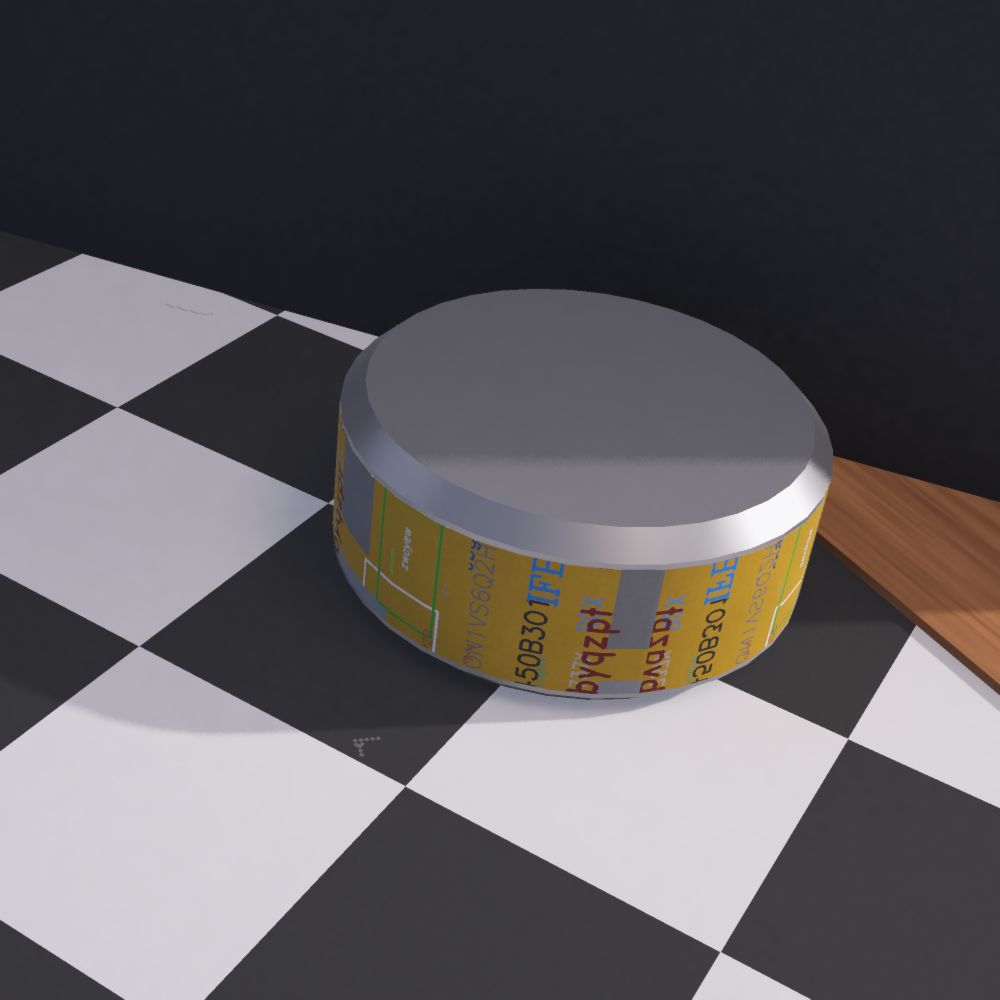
Does the surface at x=720, y=499 lie farther from the camera than the surface at x=731, y=214?
Answer: no
How far off is the can seen at x=576, y=492 from whoever took this picture?
Answer: 233 mm
How far away does the surface at x=836, y=488 sit from the point where this was shot?
Answer: 303 mm
Work out which of the surface at x=36, y=83 and the surface at x=483, y=784 is closer to the camera.
Answer: the surface at x=483, y=784
At what distance from the camera does the surface at x=843, y=743 appear?
Answer: 245 mm
In this picture, how far from the camera is the surface at x=778, y=330?
Answer: 303 mm
What's the straight distance from the surface at x=843, y=743 over to the can seen at x=576, y=492?
Answer: 61 mm
